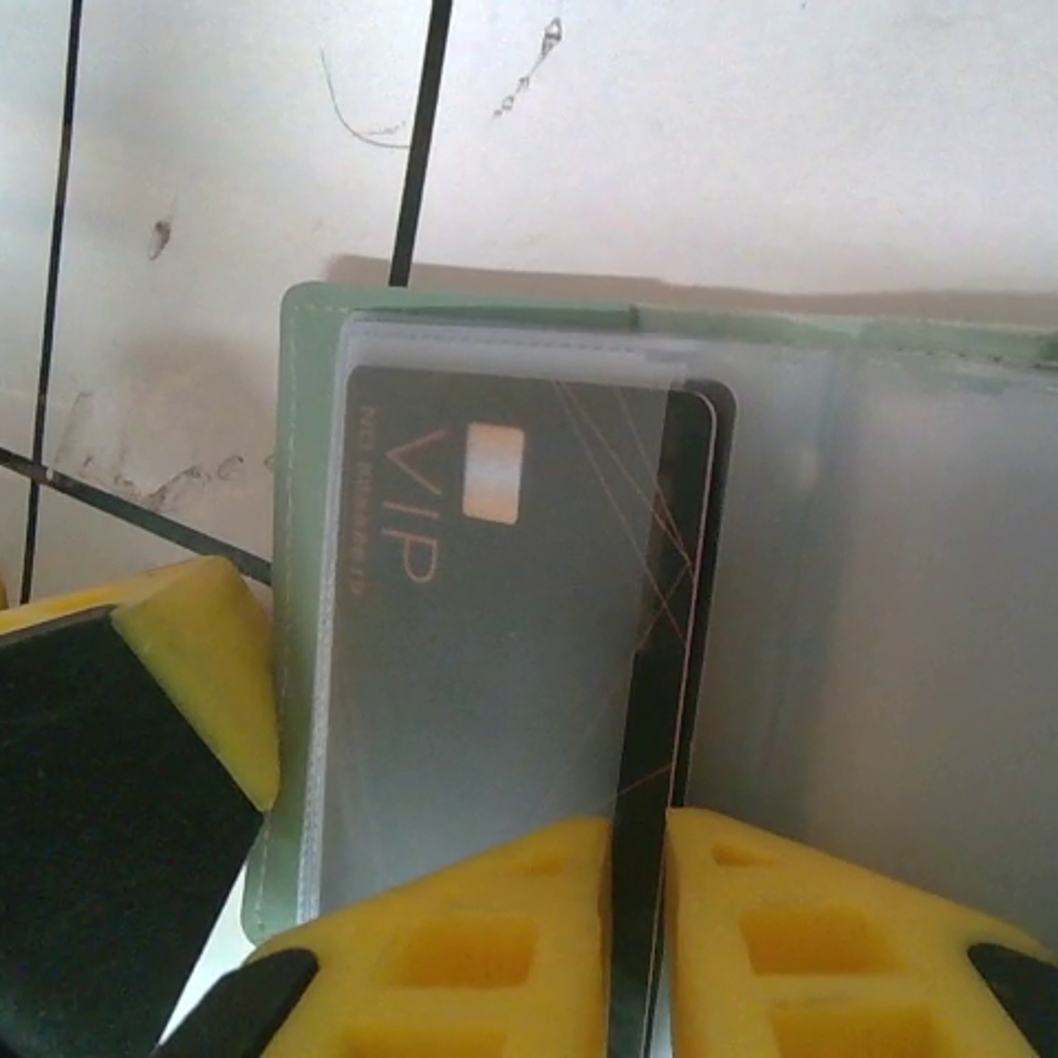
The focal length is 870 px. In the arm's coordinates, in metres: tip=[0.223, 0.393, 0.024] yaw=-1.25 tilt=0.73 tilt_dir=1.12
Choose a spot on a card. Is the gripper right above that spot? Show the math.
Card: pixel (505, 640)
Spot straight below the gripper: (654, 849)
Gap right in the picture ~ -0.020 m
Gap up in the picture ~ 0.022 m
Picture right, in the arm's axes = (cos(yaw), sin(yaw)) = (cos(-1.25), sin(-1.25)) = (0.315, -0.949)
Picture up, in the arm's axes = (-sin(yaw), cos(yaw)) = (0.949, 0.315)
Move = gap right * picture right + gap up * picture up = -0.020 * (0.315, -0.949) + 0.022 * (0.949, 0.315) = (0.015, 0.026) m
Goal = tip + move = (0.223, 0.393) + (0.015, 0.026) = (0.238, 0.419) m
Length of the move = sqrt(0.015**2 + 0.026**2) = 0.030 m
Lined up (within 0.02 m)? 0.030 >= 0.02, so no
